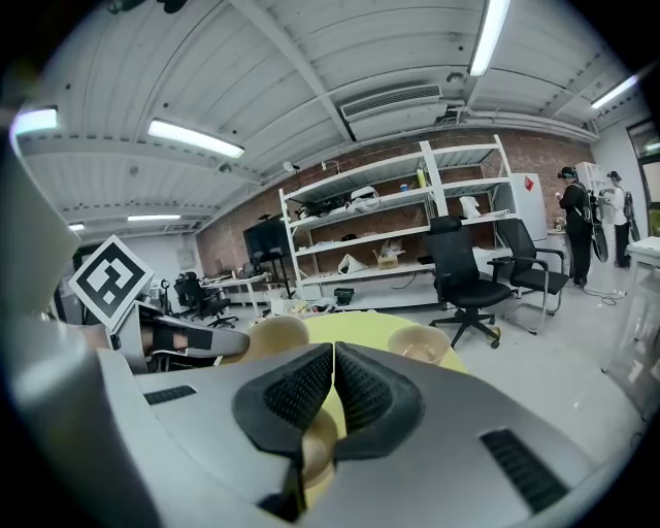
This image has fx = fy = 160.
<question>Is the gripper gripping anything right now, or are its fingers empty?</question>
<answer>The fingertips are closed together and no object can be clearly seen held between them.</answer>
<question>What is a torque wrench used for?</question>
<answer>A torque wrench is used to tighten a bolt or nut to a specific torque.</answer>
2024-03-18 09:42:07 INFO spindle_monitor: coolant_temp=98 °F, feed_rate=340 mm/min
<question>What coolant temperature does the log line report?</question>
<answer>The log line reports a coolant temperature of 98 °F.</answer>
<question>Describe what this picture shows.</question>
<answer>A wide-angle view from a gripper shows its dark-tipped fingers over a yellow round surface with tan cup-like items, in a workshop-like room with shelves, chairs, desks and two people in the background.</answer>
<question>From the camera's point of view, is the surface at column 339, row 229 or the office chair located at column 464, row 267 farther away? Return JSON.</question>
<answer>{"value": "surface at column 339, row 229"}</answer>
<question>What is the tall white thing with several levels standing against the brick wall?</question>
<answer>It is a metal shelving unit with various items on it.</answer>
